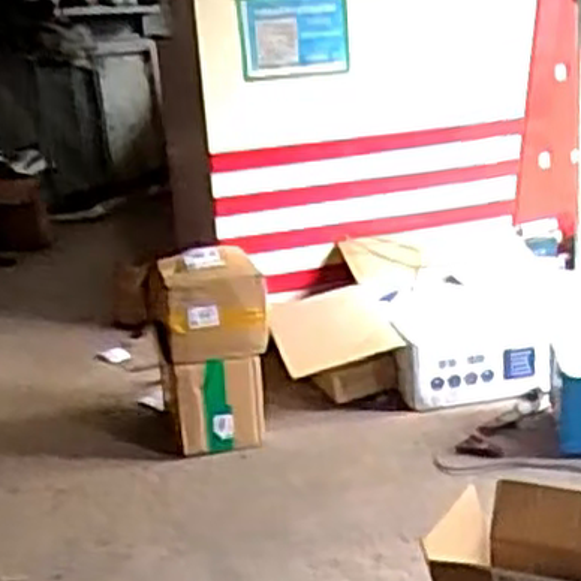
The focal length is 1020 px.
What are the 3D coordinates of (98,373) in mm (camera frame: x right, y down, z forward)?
(-508, 223, 2753)

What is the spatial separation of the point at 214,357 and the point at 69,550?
1.611ft

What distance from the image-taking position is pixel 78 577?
1761 mm

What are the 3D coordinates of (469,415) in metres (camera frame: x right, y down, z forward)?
(0.384, 0.268, 2.156)

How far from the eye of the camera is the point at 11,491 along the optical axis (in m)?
2.138

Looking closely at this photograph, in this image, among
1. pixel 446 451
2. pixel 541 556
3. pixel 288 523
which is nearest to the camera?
pixel 541 556

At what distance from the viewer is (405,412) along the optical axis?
2212mm

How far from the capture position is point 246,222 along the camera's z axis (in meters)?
2.865

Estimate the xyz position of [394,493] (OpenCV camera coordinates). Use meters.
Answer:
(0.201, 0.392, 1.947)

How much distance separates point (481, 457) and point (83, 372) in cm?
121.4

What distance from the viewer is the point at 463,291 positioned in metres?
2.634

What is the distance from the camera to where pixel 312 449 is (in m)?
2.108

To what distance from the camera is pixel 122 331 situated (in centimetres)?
292.9

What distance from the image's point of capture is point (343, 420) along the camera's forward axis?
2.226 metres

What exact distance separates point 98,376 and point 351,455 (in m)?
0.925

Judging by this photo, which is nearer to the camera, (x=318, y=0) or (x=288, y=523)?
(x=288, y=523)

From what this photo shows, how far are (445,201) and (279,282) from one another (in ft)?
1.642

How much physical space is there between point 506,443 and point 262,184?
1109mm

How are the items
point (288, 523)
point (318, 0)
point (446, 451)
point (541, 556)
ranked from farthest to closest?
point (318, 0)
point (446, 451)
point (288, 523)
point (541, 556)

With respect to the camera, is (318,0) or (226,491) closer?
(226,491)

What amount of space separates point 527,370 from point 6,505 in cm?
112.7

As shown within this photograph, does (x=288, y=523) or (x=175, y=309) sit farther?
(x=175, y=309)

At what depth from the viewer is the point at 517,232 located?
9.120ft
